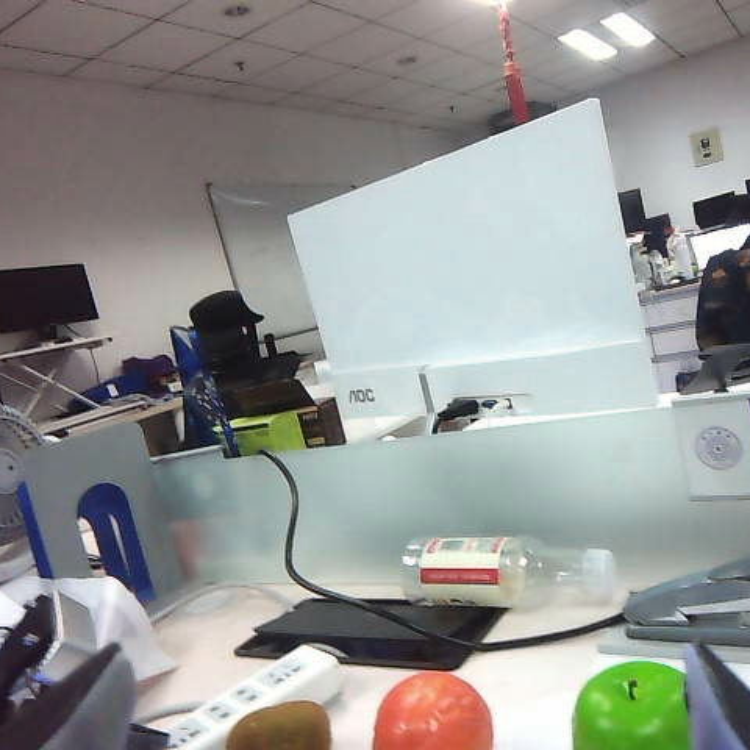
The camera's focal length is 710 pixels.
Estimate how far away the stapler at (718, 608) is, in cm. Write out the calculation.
True size: about 5.7 cm
Opposite edges: (717, 644), (720, 566)
Size in the image = sqrt((720 - 717)^2 + (644 - 566)^2) = 78 px
Distance = focal length * true size / size in the image = 710 * 5.7 / 78 = 51.9 cm
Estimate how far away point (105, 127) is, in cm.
424.6
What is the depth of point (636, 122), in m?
6.31
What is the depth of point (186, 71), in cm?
440.0
